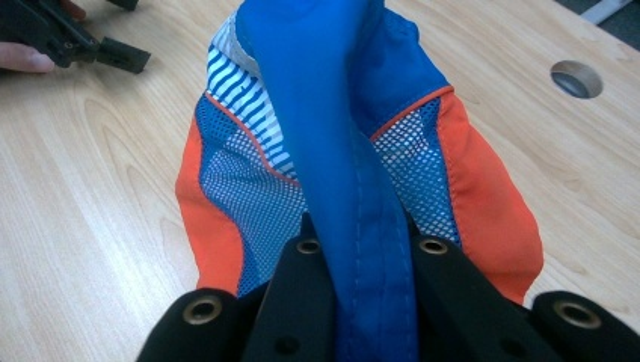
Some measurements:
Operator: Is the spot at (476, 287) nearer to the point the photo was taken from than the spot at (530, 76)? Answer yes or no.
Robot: Yes.
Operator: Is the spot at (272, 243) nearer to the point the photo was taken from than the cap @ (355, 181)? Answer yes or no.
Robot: No.
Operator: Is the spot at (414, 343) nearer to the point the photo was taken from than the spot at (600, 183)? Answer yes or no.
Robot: Yes.
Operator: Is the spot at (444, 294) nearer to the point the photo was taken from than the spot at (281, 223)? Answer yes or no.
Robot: Yes.
